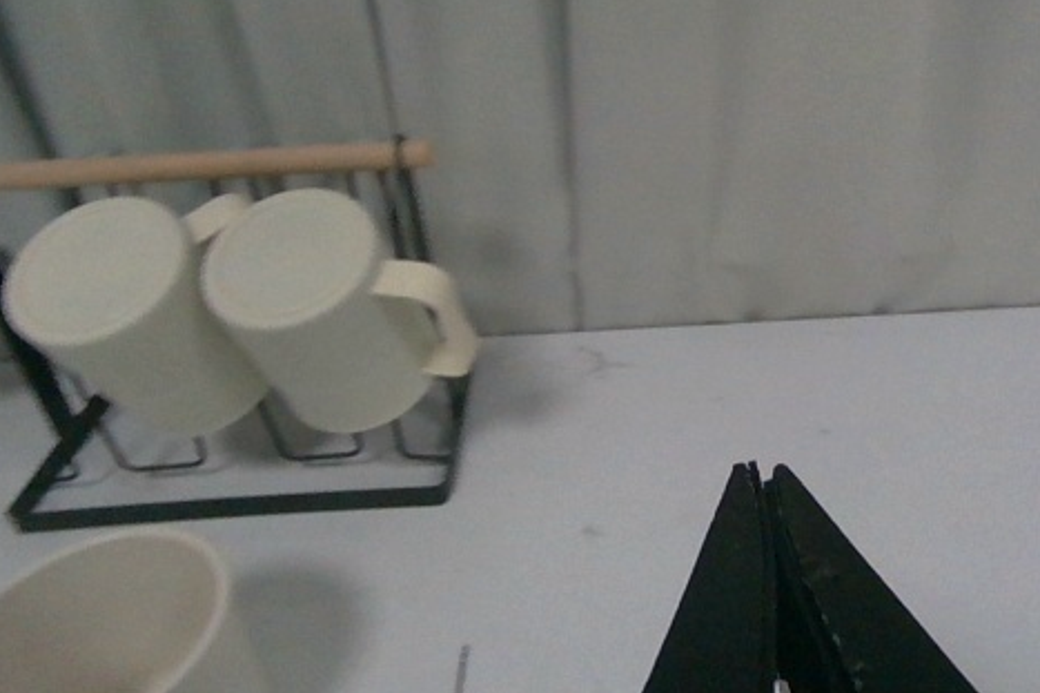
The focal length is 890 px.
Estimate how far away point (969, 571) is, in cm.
42.3
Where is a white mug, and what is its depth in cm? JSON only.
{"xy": [101, 288], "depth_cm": 36.3}
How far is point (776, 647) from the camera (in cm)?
7.5
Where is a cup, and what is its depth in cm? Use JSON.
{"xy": [348, 328], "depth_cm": 36.9}
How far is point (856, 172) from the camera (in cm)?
52.1
